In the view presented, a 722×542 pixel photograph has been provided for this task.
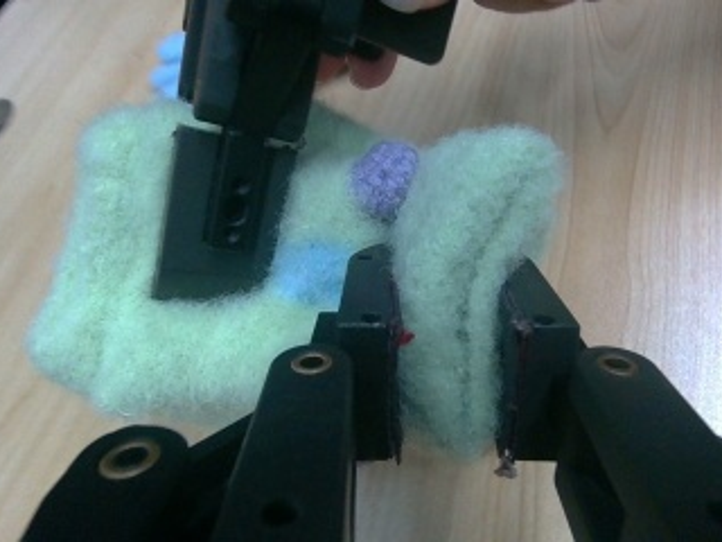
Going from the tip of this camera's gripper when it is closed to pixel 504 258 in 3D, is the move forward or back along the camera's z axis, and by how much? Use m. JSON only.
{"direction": "back", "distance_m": 0.026}

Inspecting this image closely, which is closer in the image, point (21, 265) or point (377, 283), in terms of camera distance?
point (377, 283)

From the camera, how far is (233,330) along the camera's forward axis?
0.096 meters

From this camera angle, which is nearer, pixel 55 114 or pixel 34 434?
pixel 34 434

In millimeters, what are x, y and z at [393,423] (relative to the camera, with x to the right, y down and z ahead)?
(5, 25, 80)

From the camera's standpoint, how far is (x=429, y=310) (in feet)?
0.284

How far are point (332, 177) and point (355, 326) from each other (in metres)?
0.039

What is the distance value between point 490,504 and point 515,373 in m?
0.086

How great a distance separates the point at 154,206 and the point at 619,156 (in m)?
0.162

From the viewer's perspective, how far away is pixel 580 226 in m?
0.172

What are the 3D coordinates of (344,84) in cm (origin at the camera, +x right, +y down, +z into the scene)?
(-0.8, -9.4, 24.7)

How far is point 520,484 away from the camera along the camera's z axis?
0.142 meters

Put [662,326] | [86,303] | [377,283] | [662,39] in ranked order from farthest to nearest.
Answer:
1. [662,39]
2. [662,326]
3. [86,303]
4. [377,283]

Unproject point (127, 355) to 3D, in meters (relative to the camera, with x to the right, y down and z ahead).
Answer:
(-0.052, 0.019, 0.112)

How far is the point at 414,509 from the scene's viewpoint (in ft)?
0.488

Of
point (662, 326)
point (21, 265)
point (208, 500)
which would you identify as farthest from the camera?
point (21, 265)

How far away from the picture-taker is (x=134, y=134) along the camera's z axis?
112 mm

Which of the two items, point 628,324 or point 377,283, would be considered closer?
point 377,283

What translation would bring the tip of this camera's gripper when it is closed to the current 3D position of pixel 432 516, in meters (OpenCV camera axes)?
(0.005, 0.066, 0.034)

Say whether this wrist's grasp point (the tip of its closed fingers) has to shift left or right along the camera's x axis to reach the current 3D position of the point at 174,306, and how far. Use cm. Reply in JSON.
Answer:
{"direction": "left", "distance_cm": 5.7}

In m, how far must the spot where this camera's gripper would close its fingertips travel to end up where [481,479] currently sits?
0.068

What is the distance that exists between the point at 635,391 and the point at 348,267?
52 millimetres

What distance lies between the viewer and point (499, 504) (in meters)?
0.141

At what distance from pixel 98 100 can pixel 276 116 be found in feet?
0.922

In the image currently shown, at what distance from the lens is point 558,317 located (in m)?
0.074

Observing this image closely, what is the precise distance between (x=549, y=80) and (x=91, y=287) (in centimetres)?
19.1

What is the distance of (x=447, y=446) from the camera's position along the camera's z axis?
0.092m
